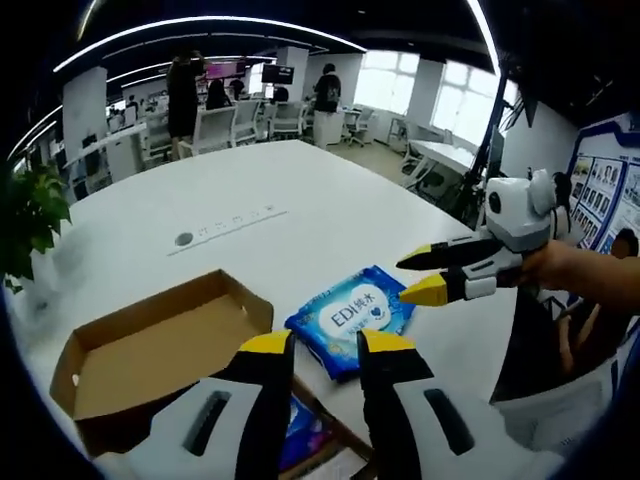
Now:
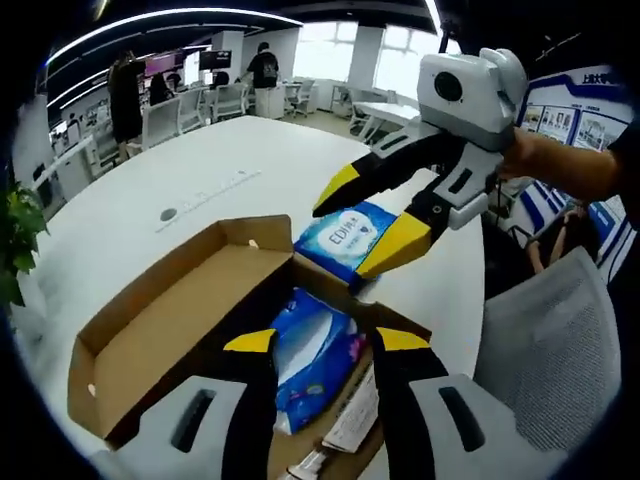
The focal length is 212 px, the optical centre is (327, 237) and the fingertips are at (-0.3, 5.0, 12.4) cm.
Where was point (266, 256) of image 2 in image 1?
[251, 329]
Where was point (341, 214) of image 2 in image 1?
[355, 288]
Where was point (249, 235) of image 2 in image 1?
[242, 300]
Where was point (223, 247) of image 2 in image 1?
[222, 295]
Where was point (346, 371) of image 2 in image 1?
[302, 456]
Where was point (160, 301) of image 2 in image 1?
[155, 329]
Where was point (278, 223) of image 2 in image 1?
[262, 308]
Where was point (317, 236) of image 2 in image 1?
[319, 311]
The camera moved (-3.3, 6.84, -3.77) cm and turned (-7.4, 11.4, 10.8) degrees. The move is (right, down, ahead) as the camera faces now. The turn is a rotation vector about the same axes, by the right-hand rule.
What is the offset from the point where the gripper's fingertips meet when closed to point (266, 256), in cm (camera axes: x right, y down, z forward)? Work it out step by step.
In image 1: (251, 329)
Lens distortion: too large to triangulate
Depth ≈ 21.4 cm
Right of the camera ≈ -6.4 cm
Down from the camera ≈ 2.0 cm
Offset = (right, down, depth) - fingertips = (-6.4, 2.0, 21.4) - (-0.3, 5.0, 12.4) = (-6.1, -3.0, 9.0) cm
If I closed now, would that point be between the fingertips? no
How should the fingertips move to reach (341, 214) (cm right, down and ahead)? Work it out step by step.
In image 1: (355, 288)
Lens distortion: small
Without the rotation = (355, 288) rotated by (7.4, -11.4, -10.8) degrees = (319, 257)
Parallax in y = 257 - 214 = 43 px
Pixels from centre = 257 - 237 = 20 px
Depth = (focal length · move down - pixels from centre · move ahead) / parallax = (212 · 6.84 - 20 · (-3.77)) / 43 = (1450.08 - (-75.4)) / 43 = 1525.48 / 43 = 35.5 cm
Right of the camera = (x - centre x) · depth / focal length = (341 - 327) · 35.5 / 212 = 2.3 cm
Down from the camera = (y - centre y) · depth / focal length = (214 - 237) · 35.5 / 212 = -3.9 cm
Offset = (right, down, depth) - fingertips = (2.3, -3.9, 35.5) - (-0.3, 5.0, 12.4) = (2.6, -8.9, 23.1) cm
If I closed now, would that point be between the fingertips? no
